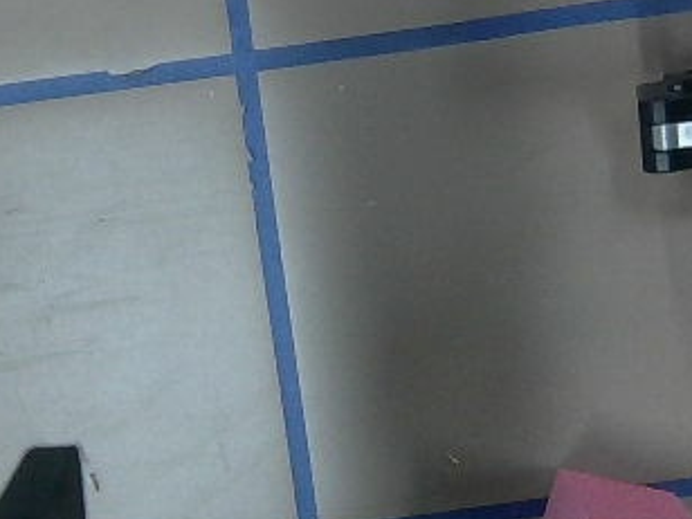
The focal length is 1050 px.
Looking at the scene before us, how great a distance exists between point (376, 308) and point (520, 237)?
7.7 centimetres

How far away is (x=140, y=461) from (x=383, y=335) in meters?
0.134

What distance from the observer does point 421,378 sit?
0.516 metres

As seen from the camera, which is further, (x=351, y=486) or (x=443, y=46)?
(x=351, y=486)

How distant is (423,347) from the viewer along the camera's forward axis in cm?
51.3

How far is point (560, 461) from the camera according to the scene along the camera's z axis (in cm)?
52.6

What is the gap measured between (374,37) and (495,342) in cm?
15.8

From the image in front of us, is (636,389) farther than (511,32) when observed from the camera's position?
Yes

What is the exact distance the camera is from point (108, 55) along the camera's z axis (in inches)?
18.93

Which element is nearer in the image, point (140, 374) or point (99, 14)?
point (99, 14)

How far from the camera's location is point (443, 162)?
0.496m

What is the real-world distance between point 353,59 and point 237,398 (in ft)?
0.568

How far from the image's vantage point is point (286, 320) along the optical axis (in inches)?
20.00

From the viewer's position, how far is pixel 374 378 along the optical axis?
1.689 ft

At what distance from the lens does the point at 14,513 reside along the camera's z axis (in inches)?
4.84

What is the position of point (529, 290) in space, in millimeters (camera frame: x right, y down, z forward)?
(88, 15, 509)

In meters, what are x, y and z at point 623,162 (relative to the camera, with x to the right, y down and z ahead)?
(0.131, -0.046, 0.499)

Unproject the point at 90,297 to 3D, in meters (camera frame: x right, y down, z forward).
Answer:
(-0.122, 0.018, 0.503)

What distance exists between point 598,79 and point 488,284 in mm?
109

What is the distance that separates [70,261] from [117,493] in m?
0.118

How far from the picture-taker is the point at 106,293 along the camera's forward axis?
0.503m
